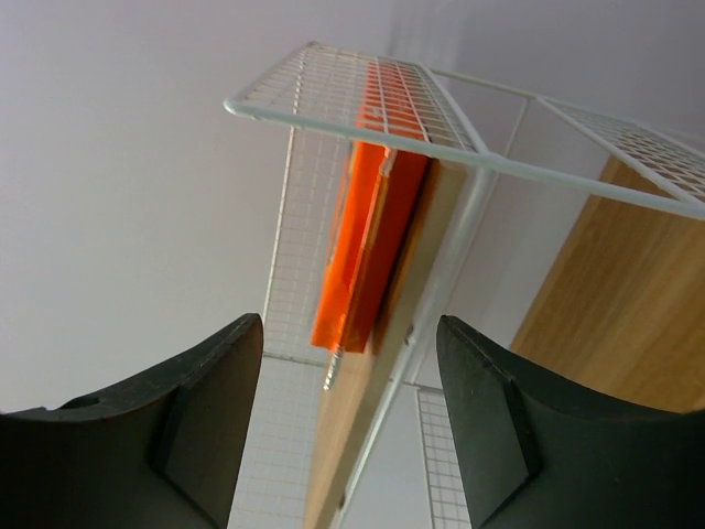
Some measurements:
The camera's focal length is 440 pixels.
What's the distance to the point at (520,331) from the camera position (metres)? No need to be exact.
0.40

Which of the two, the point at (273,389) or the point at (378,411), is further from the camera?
point at (273,389)

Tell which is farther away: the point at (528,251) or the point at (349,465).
point at (528,251)

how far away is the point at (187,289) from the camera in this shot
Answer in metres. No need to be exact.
0.42

